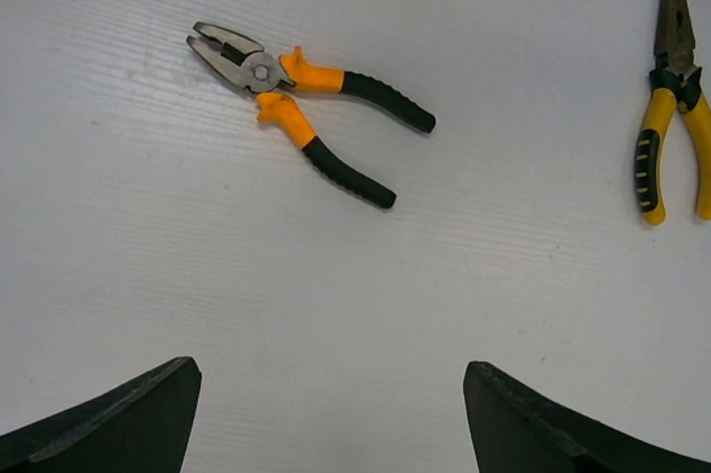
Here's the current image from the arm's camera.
Suppose a toy car drives from the pliers seen at (231, 54) straight to the photo's left side. Does it have to cross the middle of the photo?

no

If a tape measure were stretched from the black handle seen at (362, 87) to the pliers seen at (231, 54), which way would it unroll in the image, left or right?

left

